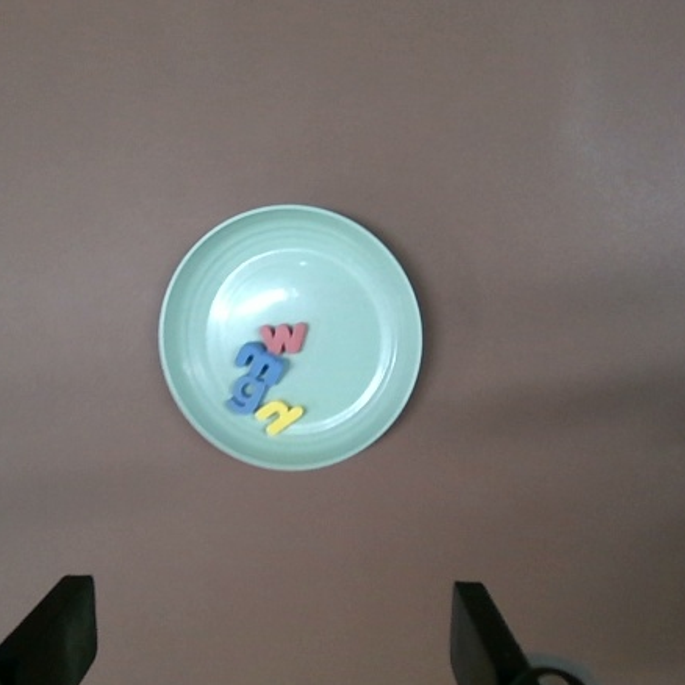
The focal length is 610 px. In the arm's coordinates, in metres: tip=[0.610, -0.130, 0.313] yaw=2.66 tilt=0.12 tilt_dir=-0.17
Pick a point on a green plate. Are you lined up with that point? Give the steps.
Green plate: pixel (347, 305)
Spot straight below the gripper: (346, 410)
Error right in the picture ≈ 0.003 m
Error up in the picture ≈ 0.081 m
Picture right, in the arm's axes = (cos(yaw), sin(yaw)) = (cos(2.66), sin(2.66)) = (-0.886, 0.463)
Picture up, in the arm's axes = (-sin(yaw), cos(yaw)) = (-0.463, -0.886)
Move = error right × picture right + error up × picture up = 0.003 × (-0.886, 0.463) + 0.081 × (-0.463, -0.886) = (-0.040, -0.070) m
Goal = tip + move = (0.610, -0.130) + (-0.040, -0.070) = (0.570, -0.200) m
Length of the move = √((-0.040)² + (-0.070)²) = 0.081 m
Lined up (within 0.02 m)? 0.081 ≥ 0.02, so no
